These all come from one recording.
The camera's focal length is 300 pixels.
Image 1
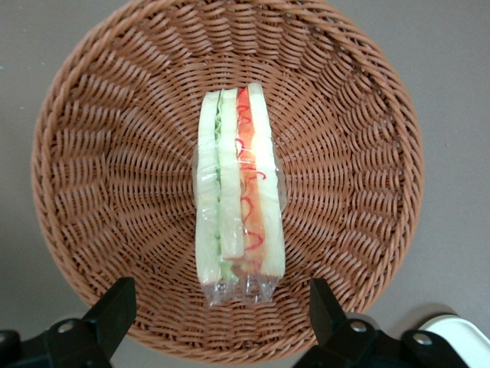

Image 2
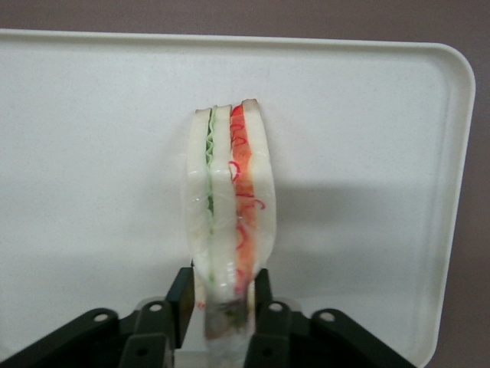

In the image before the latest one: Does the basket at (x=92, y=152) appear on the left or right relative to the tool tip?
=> left
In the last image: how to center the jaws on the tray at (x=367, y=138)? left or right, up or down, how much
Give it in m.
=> right by 0.102m, up by 0.079m
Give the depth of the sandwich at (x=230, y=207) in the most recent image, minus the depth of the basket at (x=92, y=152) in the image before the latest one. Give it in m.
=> -0.095m
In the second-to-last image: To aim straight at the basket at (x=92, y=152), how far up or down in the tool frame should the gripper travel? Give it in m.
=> up by 0.067m
